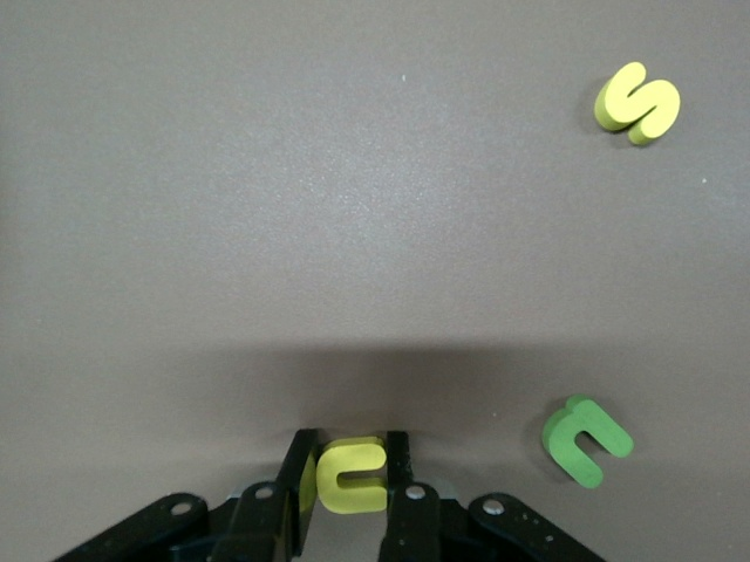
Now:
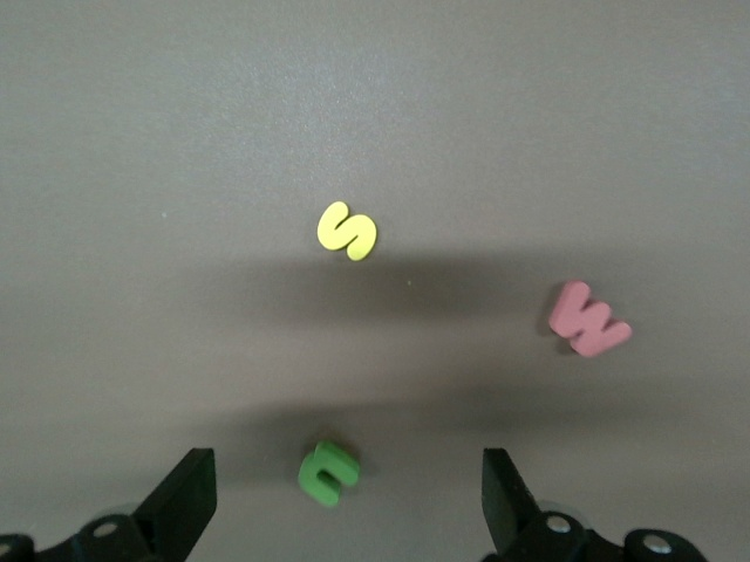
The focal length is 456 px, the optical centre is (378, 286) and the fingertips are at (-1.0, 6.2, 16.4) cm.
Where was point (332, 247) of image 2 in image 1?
[619, 121]
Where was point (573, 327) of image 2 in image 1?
out of view
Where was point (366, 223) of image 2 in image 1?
[668, 90]
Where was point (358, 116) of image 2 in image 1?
out of view
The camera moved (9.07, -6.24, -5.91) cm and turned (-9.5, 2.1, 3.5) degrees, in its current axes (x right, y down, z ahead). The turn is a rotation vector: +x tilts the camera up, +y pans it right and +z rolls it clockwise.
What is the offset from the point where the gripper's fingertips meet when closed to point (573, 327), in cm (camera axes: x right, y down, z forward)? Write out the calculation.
Same point in image 1: out of view, so can't triangulate
Depth by eye ≈ 19.9 cm
Right of the camera = (x − centre x) × depth / focal length = (573 − 378) × 19.9 / 456 = 8.5 cm
Down from the camera = (y − centre y) × depth / focal length = (327 − 286) × 19.9 / 456 = 1.8 cm
From the fingertips = (right, down, depth) − fingertips = (8.5, 1.8, 19.9) − (-1.0, 6.2, 16.4) = (9.5, -4.4, 3.5) cm
Between the fingers? no
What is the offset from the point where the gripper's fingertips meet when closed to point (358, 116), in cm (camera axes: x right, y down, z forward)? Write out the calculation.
Same point in image 1: out of view, so can't triangulate
Depth by eye ≈ 18.7 cm
Right of the camera = (x − centre x) × depth / focal length = (358 − 378) × 18.7 / 456 = -0.8 cm
Down from the camera = (y − centre y) × depth / focal length = (116 − 286) × 18.7 / 456 = -7.0 cm
From the fingertips = (right, down, depth) − fingertips = (-0.8, -7.0, 18.7) − (-1.0, 6.2, 16.4) = (0.2, -13.2, 2.3) cm
Between the fingers? no
